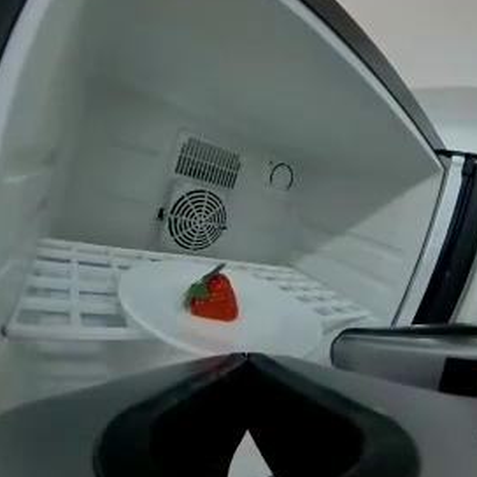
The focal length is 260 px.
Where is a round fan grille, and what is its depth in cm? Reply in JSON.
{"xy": [199, 220], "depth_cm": 32.7}
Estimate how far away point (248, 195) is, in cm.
37.2
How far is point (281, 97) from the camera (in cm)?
21.1
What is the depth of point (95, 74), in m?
0.220
